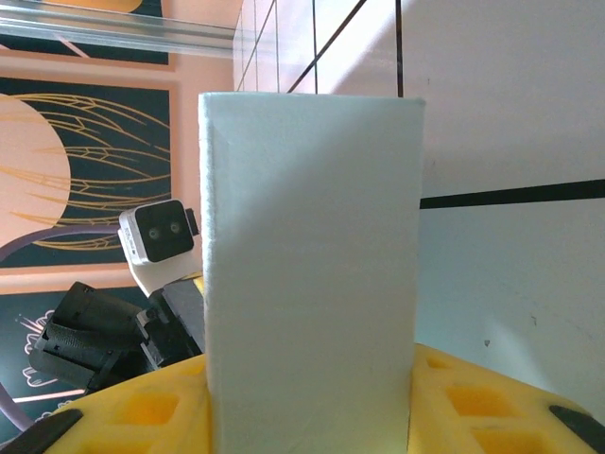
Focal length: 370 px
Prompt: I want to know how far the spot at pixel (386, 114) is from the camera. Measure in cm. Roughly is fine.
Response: 7 centimeters

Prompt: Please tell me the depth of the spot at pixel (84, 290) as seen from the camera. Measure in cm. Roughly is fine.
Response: 30 centimeters

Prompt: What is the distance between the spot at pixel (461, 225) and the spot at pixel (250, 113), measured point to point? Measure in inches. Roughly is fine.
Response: 3 inches

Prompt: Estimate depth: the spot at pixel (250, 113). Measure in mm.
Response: 66 millimeters

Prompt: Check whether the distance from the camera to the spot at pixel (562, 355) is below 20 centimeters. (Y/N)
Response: Y

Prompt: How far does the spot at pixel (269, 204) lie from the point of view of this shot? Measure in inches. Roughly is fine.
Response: 3 inches

